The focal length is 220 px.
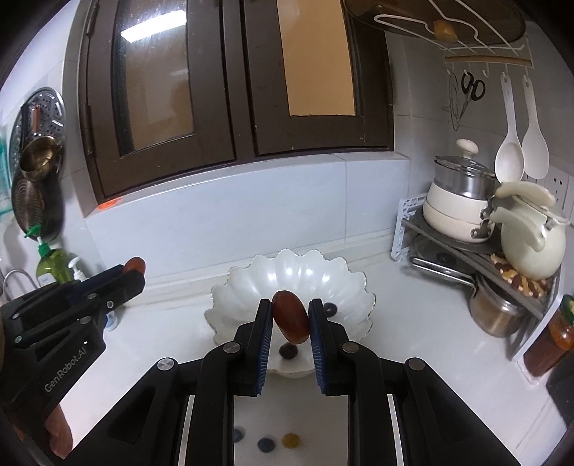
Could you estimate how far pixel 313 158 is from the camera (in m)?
0.439

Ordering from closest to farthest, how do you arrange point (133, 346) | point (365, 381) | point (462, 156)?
point (365, 381) < point (462, 156) < point (133, 346)

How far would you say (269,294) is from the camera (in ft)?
1.469

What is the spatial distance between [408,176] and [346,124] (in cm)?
20.0

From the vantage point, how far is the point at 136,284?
126 millimetres

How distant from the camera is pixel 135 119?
0.335m

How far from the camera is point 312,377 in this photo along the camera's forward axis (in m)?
0.293

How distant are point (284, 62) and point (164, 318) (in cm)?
61.2

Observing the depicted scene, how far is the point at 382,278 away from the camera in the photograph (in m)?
0.474

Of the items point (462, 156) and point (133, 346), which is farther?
point (133, 346)

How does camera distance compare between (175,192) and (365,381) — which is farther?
(175,192)

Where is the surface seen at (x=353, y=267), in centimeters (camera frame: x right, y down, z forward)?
(15.3, 4.9, 51.9)

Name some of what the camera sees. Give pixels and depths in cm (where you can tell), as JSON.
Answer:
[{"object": "yellow fruit", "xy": [291, 440]}, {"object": "bowl", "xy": [251, 283], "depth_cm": 44.6}]

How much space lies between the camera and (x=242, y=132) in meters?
0.406

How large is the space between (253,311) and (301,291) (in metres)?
0.105

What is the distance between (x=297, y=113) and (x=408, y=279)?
0.448 m

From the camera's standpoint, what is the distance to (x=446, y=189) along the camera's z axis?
0.333 meters

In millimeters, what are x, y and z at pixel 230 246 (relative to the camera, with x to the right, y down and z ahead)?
(-125, -2, 455)
